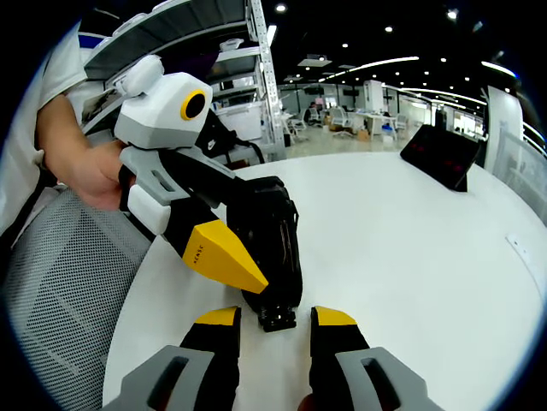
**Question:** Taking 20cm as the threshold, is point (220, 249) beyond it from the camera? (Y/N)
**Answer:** N.

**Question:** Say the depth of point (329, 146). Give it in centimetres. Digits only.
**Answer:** 307.8

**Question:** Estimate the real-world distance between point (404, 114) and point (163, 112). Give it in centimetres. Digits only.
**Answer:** 581.8

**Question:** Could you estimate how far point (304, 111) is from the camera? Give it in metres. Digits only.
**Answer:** 4.469

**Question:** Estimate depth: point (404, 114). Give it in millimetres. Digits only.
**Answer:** 3535

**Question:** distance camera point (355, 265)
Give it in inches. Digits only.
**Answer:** 6.3

